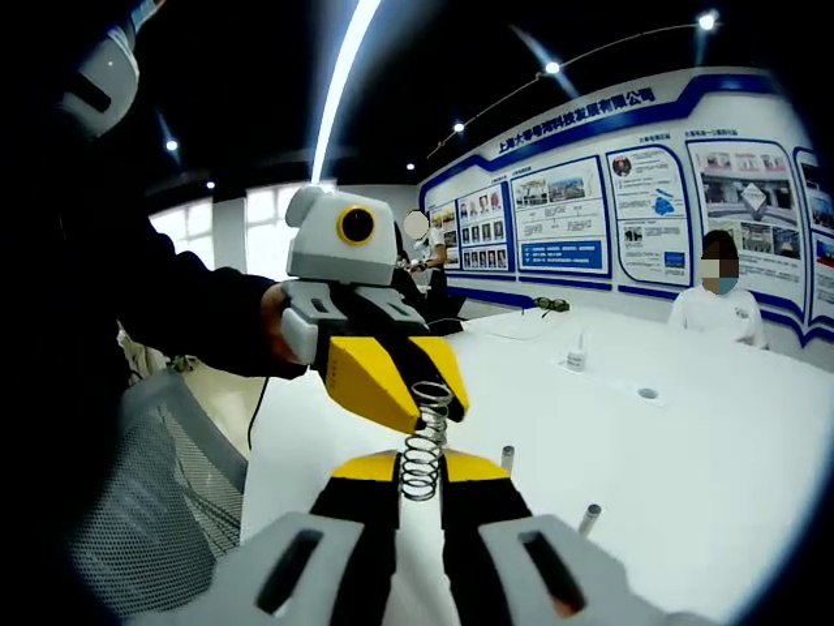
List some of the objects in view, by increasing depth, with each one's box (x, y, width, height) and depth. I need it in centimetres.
metal rod: [579, 503, 23, 34]; 13.0 cm
metal rod: [500, 446, 15, 27]; 21.7 cm

